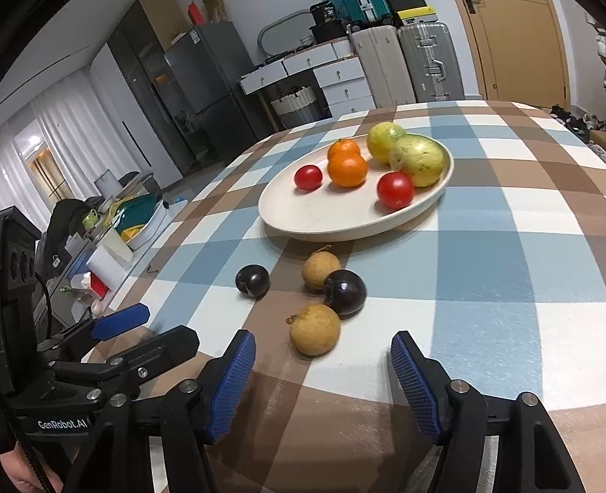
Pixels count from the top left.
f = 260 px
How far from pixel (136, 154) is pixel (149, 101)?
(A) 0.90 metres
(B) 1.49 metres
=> (A) 0.90 metres
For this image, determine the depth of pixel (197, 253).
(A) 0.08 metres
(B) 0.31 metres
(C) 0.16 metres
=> (B) 0.31 metres
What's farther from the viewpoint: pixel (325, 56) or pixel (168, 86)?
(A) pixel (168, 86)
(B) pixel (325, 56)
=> (A) pixel (168, 86)
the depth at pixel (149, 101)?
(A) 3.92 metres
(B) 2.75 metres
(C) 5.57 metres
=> (B) 2.75 metres
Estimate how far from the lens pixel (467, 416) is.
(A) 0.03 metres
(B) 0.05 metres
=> (B) 0.05 metres
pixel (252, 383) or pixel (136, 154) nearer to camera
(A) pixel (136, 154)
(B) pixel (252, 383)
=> (B) pixel (252, 383)
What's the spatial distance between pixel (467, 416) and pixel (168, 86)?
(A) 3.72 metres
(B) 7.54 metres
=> (A) 3.72 metres
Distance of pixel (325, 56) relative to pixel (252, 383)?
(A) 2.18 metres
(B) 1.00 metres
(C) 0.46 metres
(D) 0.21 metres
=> (A) 2.18 metres
